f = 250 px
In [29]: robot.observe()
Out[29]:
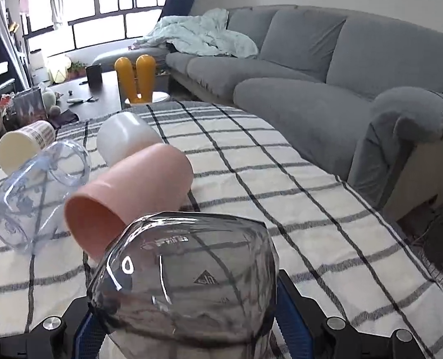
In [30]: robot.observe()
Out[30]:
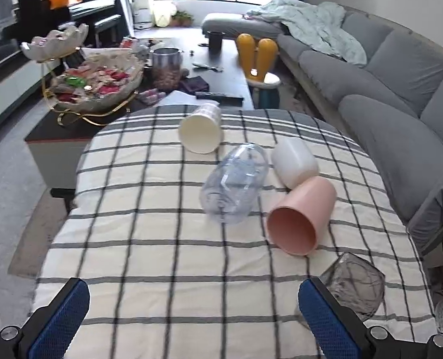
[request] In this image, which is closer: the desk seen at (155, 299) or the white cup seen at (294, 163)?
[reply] The desk
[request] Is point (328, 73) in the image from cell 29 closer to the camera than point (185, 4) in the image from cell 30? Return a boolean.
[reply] True
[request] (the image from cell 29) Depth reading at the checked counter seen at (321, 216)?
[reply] 0.237 m
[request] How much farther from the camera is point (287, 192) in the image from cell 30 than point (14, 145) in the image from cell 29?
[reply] 0.153 m
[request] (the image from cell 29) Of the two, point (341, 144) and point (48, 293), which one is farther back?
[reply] Point (341, 144)
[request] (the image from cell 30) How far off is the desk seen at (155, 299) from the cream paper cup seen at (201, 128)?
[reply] 0.275 m
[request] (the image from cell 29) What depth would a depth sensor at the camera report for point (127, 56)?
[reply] 2.089 m
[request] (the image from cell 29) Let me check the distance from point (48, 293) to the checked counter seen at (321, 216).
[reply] 0.254 m
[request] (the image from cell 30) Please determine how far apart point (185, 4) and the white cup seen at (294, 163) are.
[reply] 4.707 m
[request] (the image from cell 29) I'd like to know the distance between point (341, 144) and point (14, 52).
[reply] 3.567 m
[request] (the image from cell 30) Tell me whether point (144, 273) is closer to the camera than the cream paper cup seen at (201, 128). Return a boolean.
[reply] True
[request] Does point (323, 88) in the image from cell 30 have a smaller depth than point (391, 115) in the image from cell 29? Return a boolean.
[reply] False
